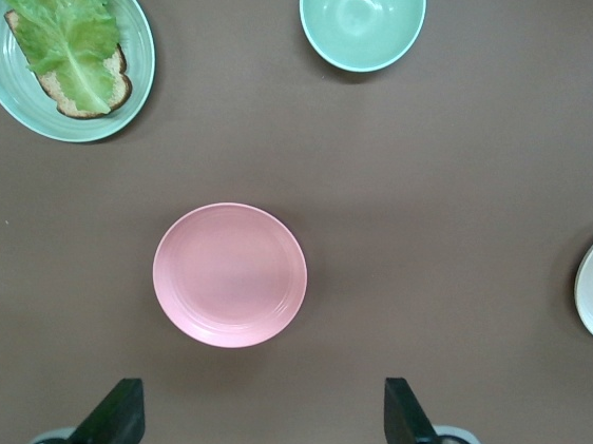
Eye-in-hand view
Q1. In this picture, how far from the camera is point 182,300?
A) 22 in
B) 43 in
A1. A) 22 in

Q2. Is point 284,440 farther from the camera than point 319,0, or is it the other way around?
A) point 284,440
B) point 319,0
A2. A) point 284,440

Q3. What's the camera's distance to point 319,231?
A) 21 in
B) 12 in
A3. A) 21 in

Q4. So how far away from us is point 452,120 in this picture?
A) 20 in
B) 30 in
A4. A) 20 in

